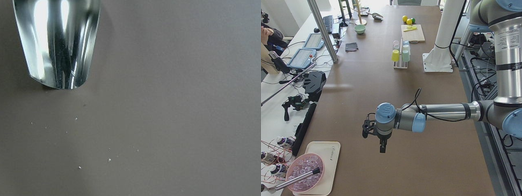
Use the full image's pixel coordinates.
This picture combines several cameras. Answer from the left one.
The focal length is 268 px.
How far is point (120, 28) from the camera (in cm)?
34.1
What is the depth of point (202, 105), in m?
0.348
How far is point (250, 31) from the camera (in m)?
0.346
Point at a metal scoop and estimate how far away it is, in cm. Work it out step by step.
Pixel: (57, 31)
Edges: (18, 33), (96, 33)
Size in pixels = 96 - 18 = 78 px
Real size ≈ 8.7 cm
Distance from the camera = focal length · real size / size in pixels = 268 · 8.7 / 78 = 29.9 cm
